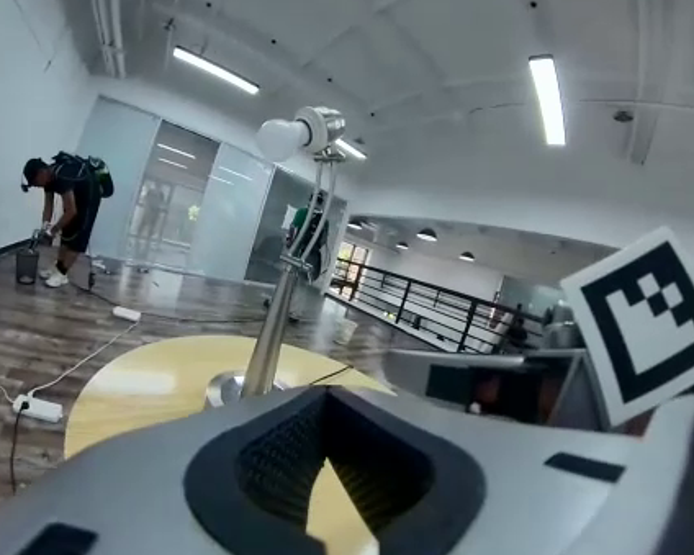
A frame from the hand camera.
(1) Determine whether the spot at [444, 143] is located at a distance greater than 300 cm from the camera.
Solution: Yes.
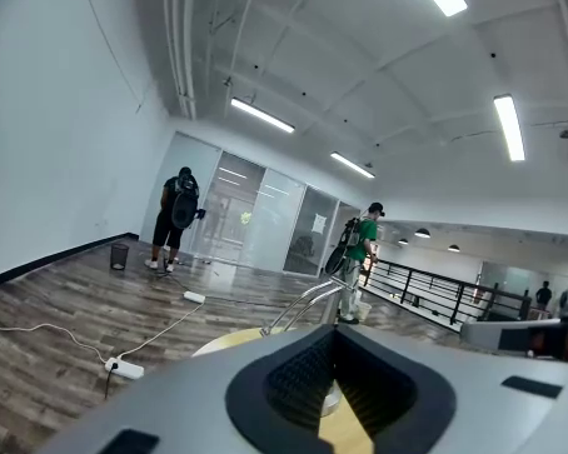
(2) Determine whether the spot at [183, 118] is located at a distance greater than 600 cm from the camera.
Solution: No.
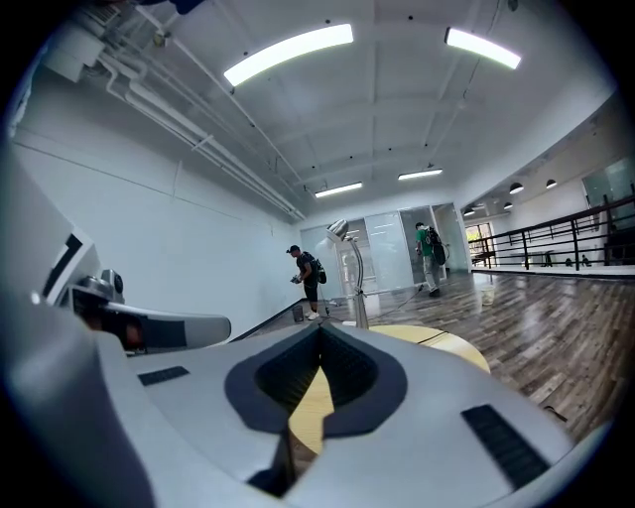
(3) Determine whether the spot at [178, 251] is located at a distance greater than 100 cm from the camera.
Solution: Yes.
